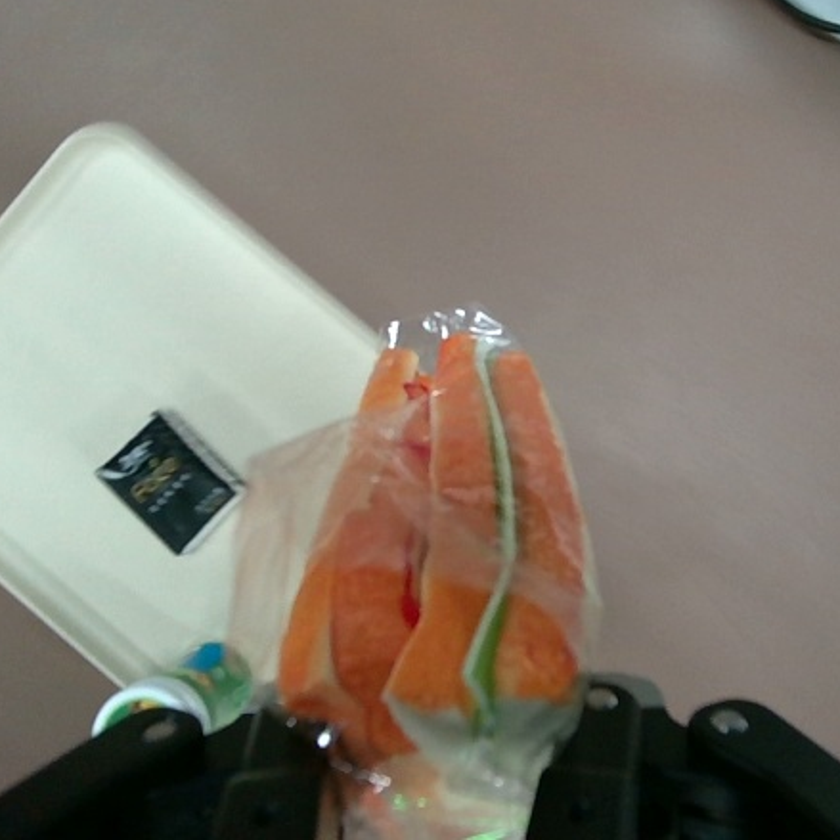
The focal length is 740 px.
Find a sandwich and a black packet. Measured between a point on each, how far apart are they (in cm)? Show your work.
Sandwich: at (444, 553), depth ≈ 12.3 cm
Black packet: at (169, 479), depth ≈ 43.5 cm
Gap across the image ≈ 19.7 cm
Depth gap = 43.5 − 12.3 = 31.2 cm
Total distance = √(gap across the image² + depth gap²) = √(19.7² + 31.2²) = 36.9 cm
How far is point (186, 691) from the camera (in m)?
0.386
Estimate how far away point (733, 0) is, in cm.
47.0
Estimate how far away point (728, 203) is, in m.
0.465
